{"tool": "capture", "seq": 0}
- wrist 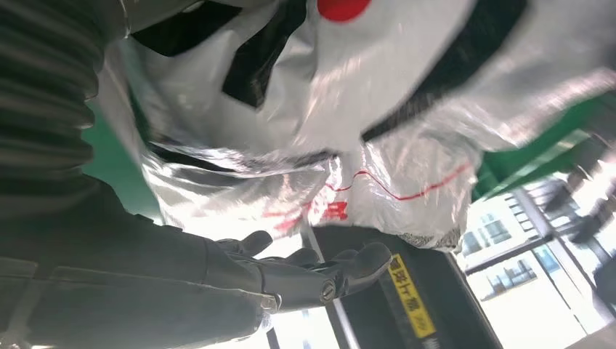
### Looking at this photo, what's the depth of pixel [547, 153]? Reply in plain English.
The range from the camera to pixel [547, 153] is 37.2 centimeters.

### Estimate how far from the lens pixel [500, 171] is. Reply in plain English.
The distance from the camera to pixel [500, 171] is 42.9 centimeters.

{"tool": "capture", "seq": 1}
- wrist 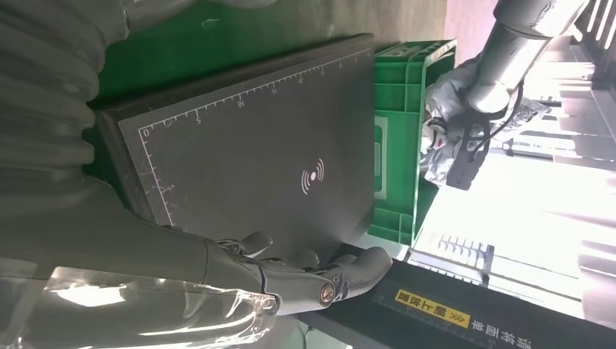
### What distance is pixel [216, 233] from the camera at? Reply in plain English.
The camera sees pixel [216, 233] at a depth of 29.0 centimeters.

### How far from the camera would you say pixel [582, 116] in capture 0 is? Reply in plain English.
Looking through the camera, pixel [582, 116] in capture 0 is about 32.1 centimeters away.

